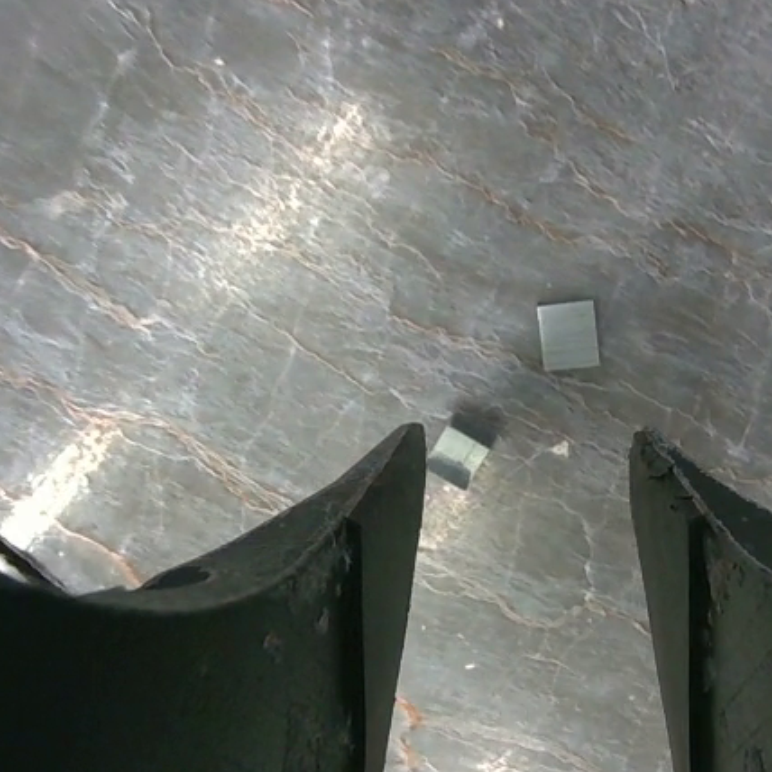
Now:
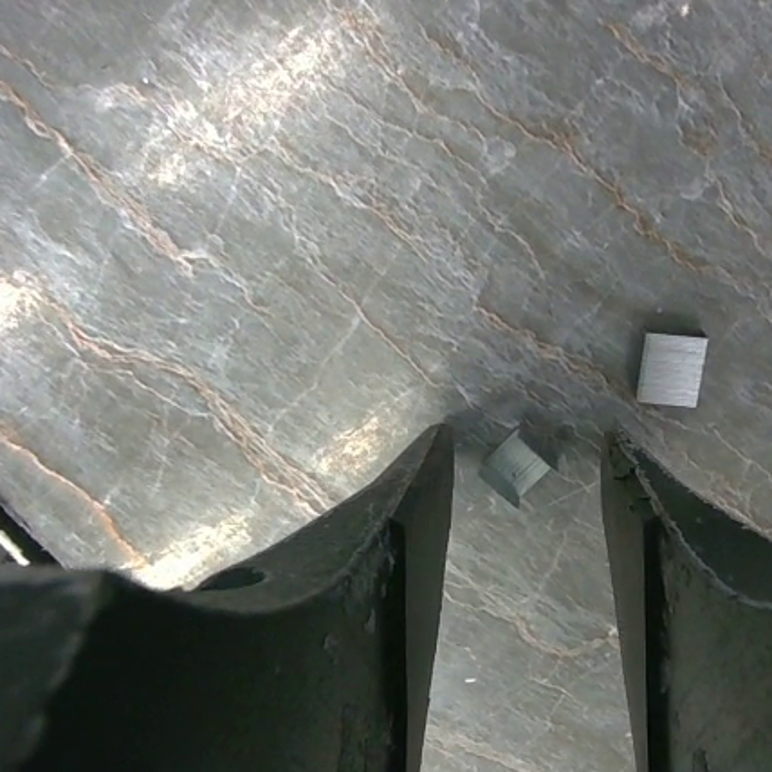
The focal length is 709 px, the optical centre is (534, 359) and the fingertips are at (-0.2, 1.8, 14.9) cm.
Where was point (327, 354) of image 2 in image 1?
[275, 383]
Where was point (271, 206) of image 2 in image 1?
[202, 266]
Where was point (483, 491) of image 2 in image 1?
[436, 482]
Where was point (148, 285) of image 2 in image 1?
[119, 354]
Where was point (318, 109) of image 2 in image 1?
[221, 176]
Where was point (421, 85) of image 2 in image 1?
[298, 138]
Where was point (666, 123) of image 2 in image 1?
[510, 121]
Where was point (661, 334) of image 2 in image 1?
[550, 305]
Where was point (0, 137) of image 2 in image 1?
out of view
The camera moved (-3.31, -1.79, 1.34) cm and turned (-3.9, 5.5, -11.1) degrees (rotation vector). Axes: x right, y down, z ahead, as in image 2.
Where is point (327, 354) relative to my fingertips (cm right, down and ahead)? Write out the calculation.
Match in image 1: (275, 383)
Lens distortion: small
Without the rotation = (275, 383) rotated by (3.9, -5.5, 11.1) degrees = (199, 276)
Parallax in x = 199 - 327 = -128 px
Pixels from centre = 199 - 534 = -335 px
Depth = (focal length * move right - pixels from centre * move ahead) / parallax = (709 * (-3.31) - (-335) * 1.34) / (-128) = (-2346.79 - (-448.9)) / (-128) = -1897.89 / (-128) = 14.8 cm
Right of the camera = (x - centre x) * depth / focal length = (327 - 534) * 14.8 / 709 = -4.3 cm
Down from the camera = (y - centre y) * depth / focal length = (354 - 359) * 14.8 / 709 = -0.1 cm
From the fingertips = (right, down, depth) - fingertips = (-4.3, -0.1, 14.8) - (-0.2, 1.8, 14.9) = (-4.1, -1.9, -0.1) cm
Would the fingertips close on that exact spot? maybe
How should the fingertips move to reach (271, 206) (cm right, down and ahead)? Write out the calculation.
Match in image 1: (202, 266)
Lens distortion: small
Without the rotation = (202, 266) rotated by (3.9, -5.5, 11.1) degrees = (141, 137)
Parallax in x = 141 - 271 = -130 px
Pixels from centre = 141 - 534 = -393 px
Depth = (focal length * move right - pixels from centre * move ahead) / parallax = (709 * (-3.31) - (-393) * 1.34) / (-130) = (-2346.79 - (-526.62)) / (-130) = -1820.17 / (-130) = 14.0 cm
Right of the camera = (x - centre x) * depth / focal length = (271 - 534) * 14.0 / 709 = -5.2 cm
Down from the camera = (y - centre y) * depth / focal length = (206 - 359) * 14.0 / 709 = -3.0 cm
From the fingertips = (right, down, depth) - fingertips = (-5.2, -3.0, 14.0) - (-0.2, 1.8, 14.9) = (-5.0, -4.8, -0.9) cm
Would the fingertips close on that exact spot? no
